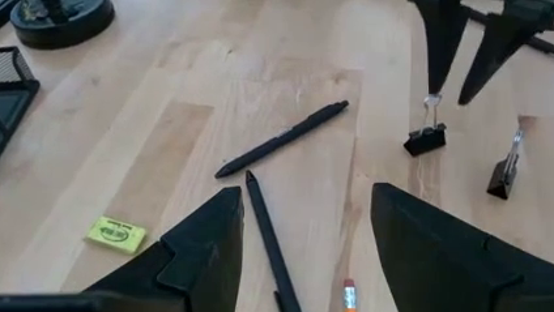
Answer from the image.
<question>Measure how far the black pen at 329,111 is from the gripper's fingertips. Measure in m. Number only.</question>
<answer>0.290</answer>
<question>Please give the horizontal and the vertical move that line up the jaws with the orange pencil. Measure in m. Number only. Use signs: + is left and up.</question>
<answer>-0.044, -0.141</answer>
<question>tcp to the orange pencil along the approach axis, how far
Measure in m. Number only.</question>
<answer>0.121</answer>
<question>Project the fingertip-to-clip at 427,140 vector onto the approach axis: how long is it? Measure in m. Number only.</question>
<answer>0.232</answer>
